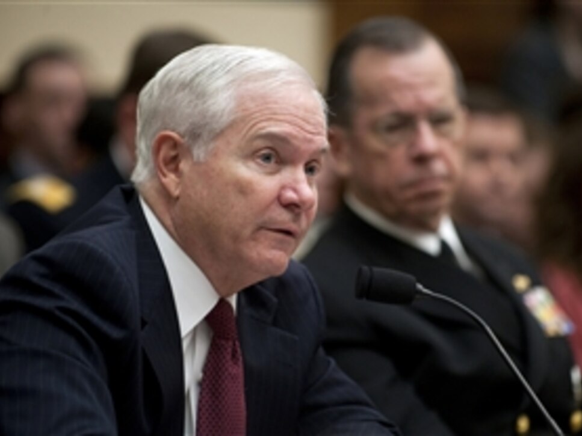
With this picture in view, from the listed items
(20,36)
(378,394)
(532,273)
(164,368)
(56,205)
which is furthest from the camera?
(20,36)

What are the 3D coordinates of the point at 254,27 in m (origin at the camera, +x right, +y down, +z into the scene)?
(-0.16, -0.82, 10.33)

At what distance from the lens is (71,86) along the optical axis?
9.78m

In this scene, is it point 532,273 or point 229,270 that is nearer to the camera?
point 229,270

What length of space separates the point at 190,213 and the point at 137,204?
13 cm

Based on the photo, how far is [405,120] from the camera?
500 centimetres

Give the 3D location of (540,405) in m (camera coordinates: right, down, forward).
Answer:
(0.39, 0.29, 3.74)

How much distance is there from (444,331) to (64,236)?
1.45 m

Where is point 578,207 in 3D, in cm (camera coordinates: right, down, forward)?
(81, -3, 682)

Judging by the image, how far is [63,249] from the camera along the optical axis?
10.6 feet

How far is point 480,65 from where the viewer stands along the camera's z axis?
37.3 feet

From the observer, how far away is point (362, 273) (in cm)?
370

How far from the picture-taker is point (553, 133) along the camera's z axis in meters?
9.04

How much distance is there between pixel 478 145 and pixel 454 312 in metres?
3.50

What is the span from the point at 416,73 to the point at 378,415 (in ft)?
4.04

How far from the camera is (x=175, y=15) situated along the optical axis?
9.93m

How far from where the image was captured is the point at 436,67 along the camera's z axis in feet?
16.6

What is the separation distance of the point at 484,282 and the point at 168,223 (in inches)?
64.2

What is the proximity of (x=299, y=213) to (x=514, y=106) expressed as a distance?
5.33 m

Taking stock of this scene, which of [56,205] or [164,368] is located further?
[56,205]

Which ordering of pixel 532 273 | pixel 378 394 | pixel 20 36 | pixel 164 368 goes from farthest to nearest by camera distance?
pixel 20 36 > pixel 532 273 > pixel 378 394 > pixel 164 368

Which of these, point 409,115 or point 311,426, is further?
point 409,115

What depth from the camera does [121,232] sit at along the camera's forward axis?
3.45 metres
